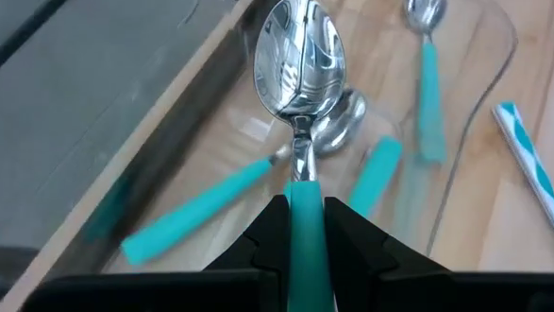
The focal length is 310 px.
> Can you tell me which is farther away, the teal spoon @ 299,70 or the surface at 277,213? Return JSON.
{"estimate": "teal spoon @ 299,70"}
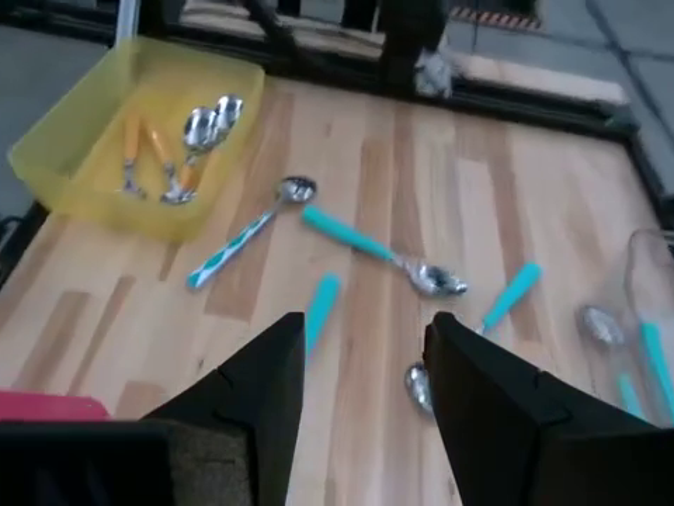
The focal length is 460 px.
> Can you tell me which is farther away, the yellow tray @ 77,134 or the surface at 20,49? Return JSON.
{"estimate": "surface at 20,49"}
